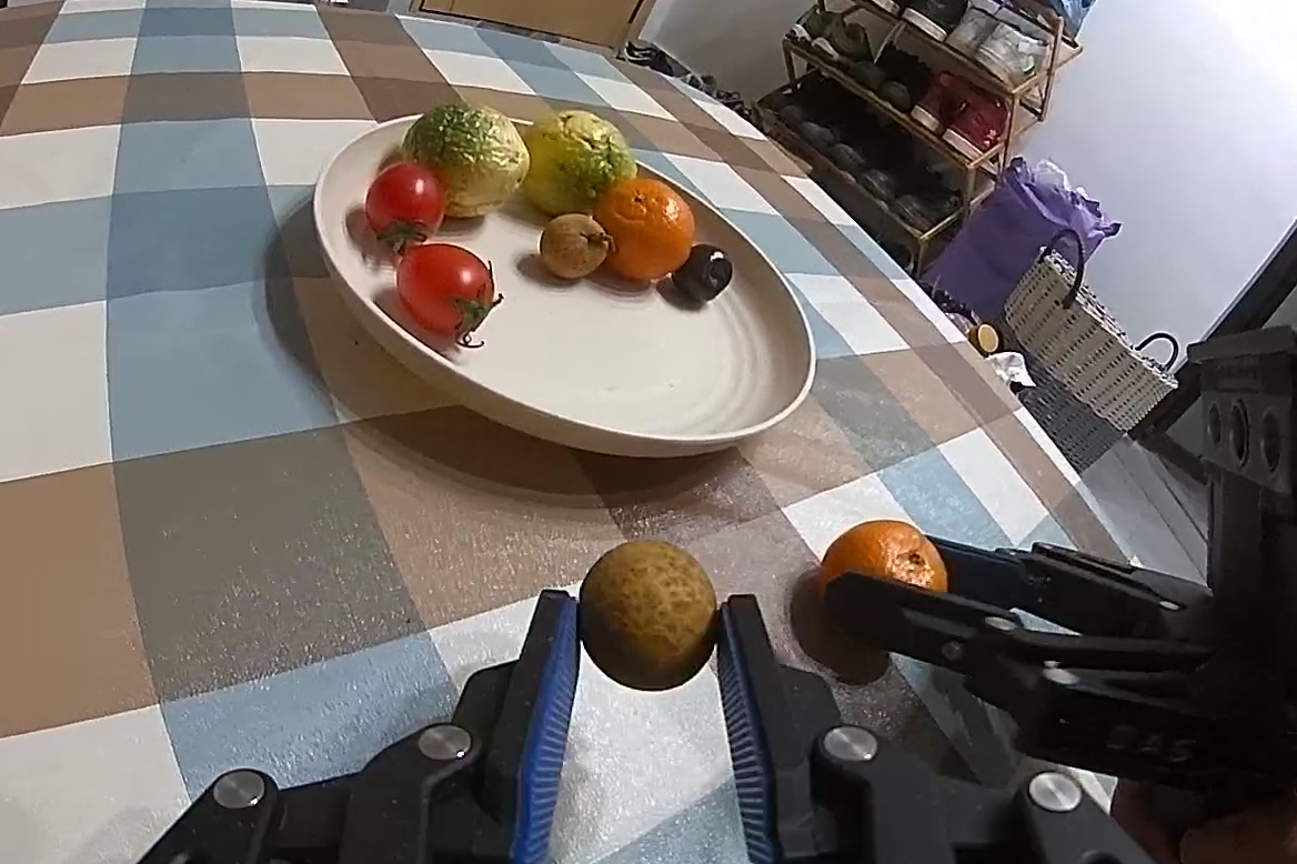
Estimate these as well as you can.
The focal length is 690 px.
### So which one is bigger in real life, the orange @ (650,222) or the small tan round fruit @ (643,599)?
The orange

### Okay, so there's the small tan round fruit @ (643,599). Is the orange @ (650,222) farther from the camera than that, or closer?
Farther

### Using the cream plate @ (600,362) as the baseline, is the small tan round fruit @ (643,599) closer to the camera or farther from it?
Closer

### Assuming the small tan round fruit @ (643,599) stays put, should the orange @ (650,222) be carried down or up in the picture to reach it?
Down

